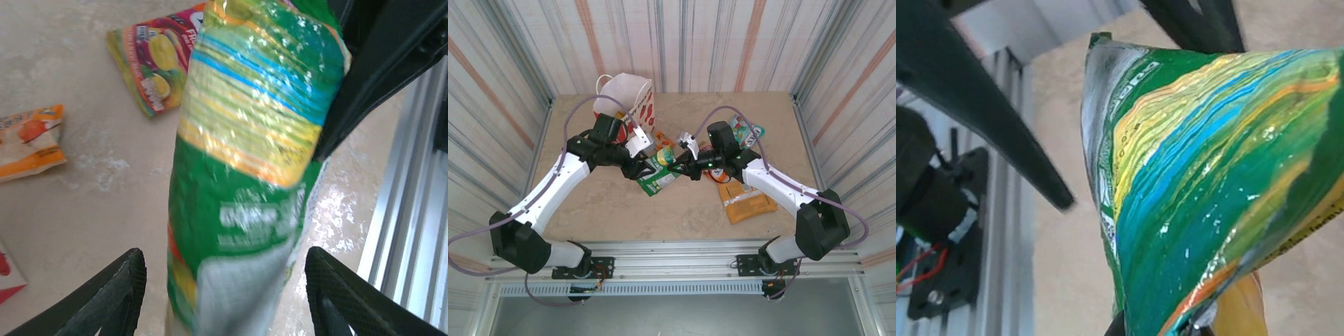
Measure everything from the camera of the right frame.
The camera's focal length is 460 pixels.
- the green packet seen at (1228, 158) depth (from camera): 72 mm
- greater camera distance (the point at (1336, 272), the point at (996, 127)): the point at (1336, 272)
- straight-line distance the point at (1336, 272) to the point at (1227, 207): 262 mm
- the point at (1201, 334) depth value: 74 mm
